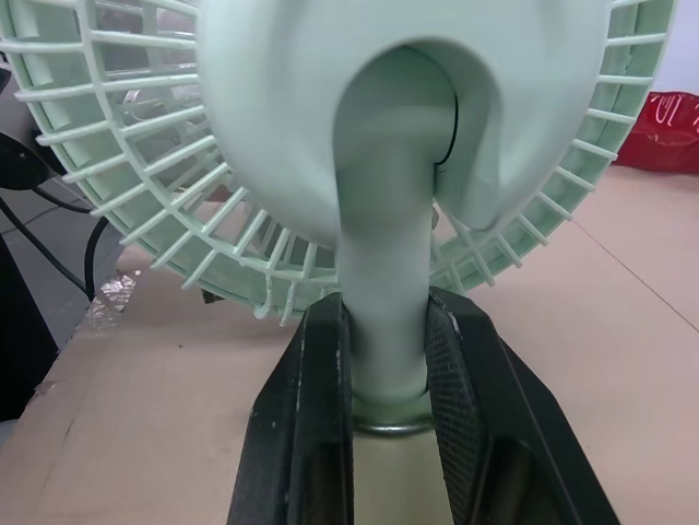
(1) depth of the point at (662,329) relative to the point at (182,490), how much more
Give it in centimeters. Roughly is fine.
Solution: 8
(2) What's the camera depth reading for the point at (28,413) in centimeters? Roughly is fine.
Solution: 22
(3) How far is the point at (330,35) from where the picture was taken in centimeters? Roughly is fine.
Solution: 5
(4) Tell me how far into the scene the point at (320,346) sits, measured from the camera. Give it in centimeters. Roughly is fine.
Solution: 7
